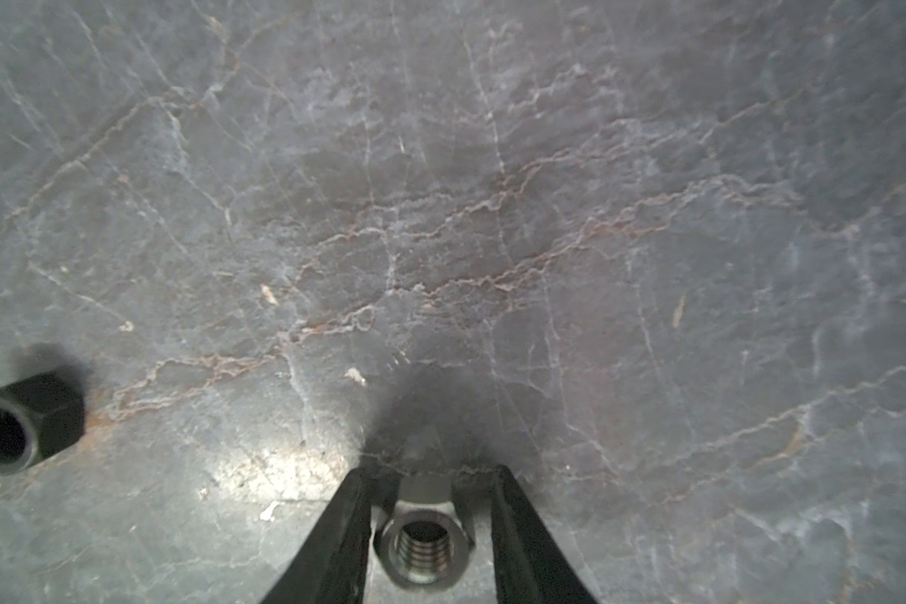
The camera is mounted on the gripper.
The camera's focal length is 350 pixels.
Question: If a gripper meant to grasp the leftmost of the small black nut at (24, 421) or the silver nut at (422, 541) in the image slipped onto the other one, which did it end up grasping?
Answer: the silver nut

Question: Which of the small black nut at (24, 421) or the silver nut at (422, 541) leaves more empty space between itself and the top of the image?
Answer: the silver nut

Question: Trimming one side off the image so that the small black nut at (24, 421) is cut out, which side goes, the left or right?
Answer: left

Question: Using screen coordinates where y increases downward, is the dy needed to move a cursor from the silver nut at (422, 541) to the small black nut at (24, 421) negative or positive?
Answer: negative

